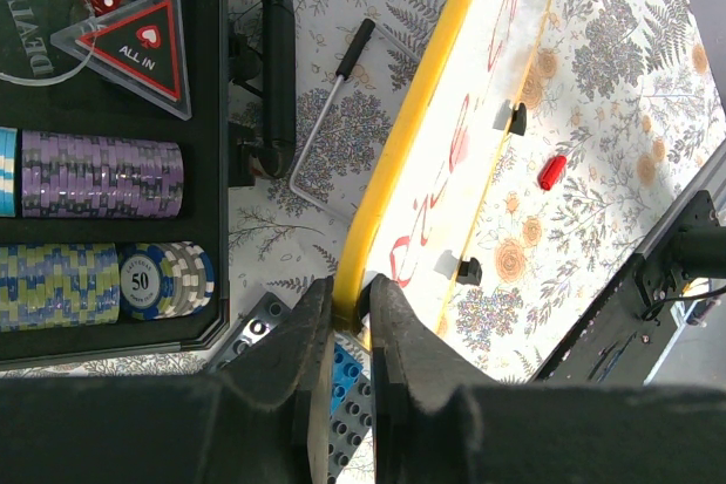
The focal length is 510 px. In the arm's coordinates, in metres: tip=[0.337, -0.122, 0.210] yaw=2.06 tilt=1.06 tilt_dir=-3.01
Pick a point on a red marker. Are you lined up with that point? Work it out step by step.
Red marker: at (557, 164)
Spot straight below the gripper: (219, 281)
Error right in the picture ≈ 0.347 m
Error up in the picture ≈ 0.111 m
Picture right, in the arm's axes = (cos(yaw), sin(yaw)) = (cos(2.06), sin(2.06)) = (-0.470, 0.883)
Picture up, in the arm's axes = (-sin(yaw), cos(yaw)) = (-0.883, -0.470)
Move = error right × picture right + error up × picture up = 0.347 × (-0.470, 0.883) + 0.111 × (-0.883, -0.470) = (-0.261, 0.254) m
New position = tip + move = (0.337, -0.122) + (-0.261, 0.254) = (0.076, 0.132) m
Length of the move = √((-0.261)² + 0.254²) = 0.364 m
Lined up (within 0.02 m)? 0.364 ≥ 0.02, so no
